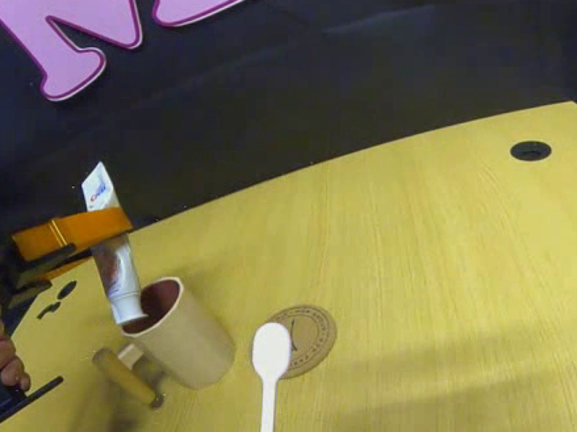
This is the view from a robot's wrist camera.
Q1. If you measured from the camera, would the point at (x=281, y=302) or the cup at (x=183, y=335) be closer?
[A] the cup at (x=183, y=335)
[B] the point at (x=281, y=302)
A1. A

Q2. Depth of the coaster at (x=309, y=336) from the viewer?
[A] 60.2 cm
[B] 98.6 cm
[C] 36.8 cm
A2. C

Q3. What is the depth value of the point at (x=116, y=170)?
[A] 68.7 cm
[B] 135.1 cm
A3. A

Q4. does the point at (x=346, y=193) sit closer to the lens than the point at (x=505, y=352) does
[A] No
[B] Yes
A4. A

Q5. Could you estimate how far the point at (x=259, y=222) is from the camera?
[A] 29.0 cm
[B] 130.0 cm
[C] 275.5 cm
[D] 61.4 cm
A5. D

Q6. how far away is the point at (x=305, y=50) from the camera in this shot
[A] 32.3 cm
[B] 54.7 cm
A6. B

